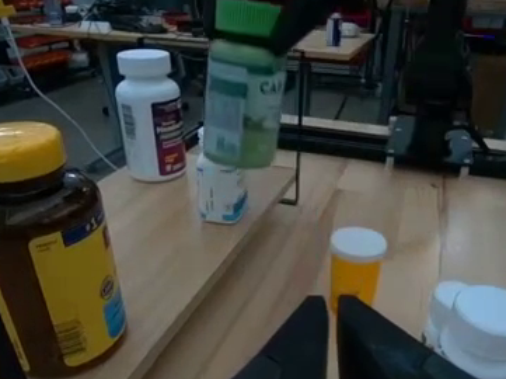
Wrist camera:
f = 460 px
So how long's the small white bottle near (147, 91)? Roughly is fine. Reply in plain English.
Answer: Along its longest axis, the small white bottle near (147, 91) measures 13 cm.
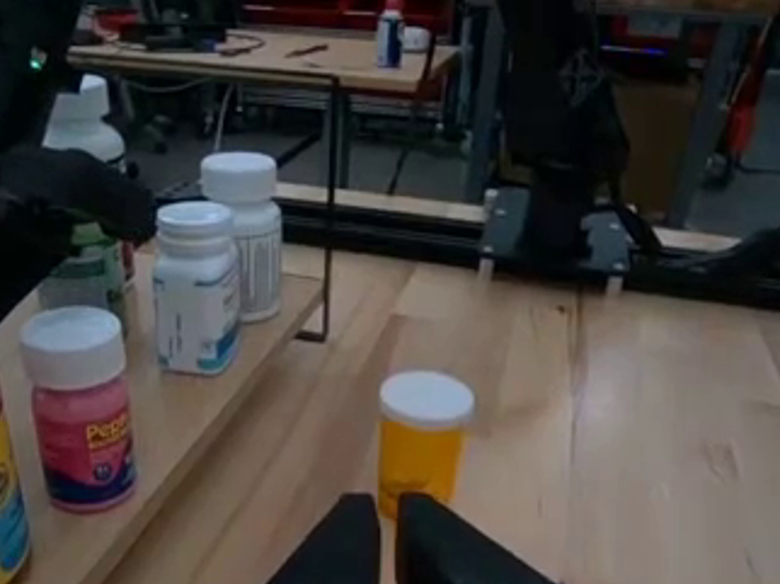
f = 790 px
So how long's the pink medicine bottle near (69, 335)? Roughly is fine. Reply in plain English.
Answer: Along its longest axis, the pink medicine bottle near (69, 335) measures 8 cm.
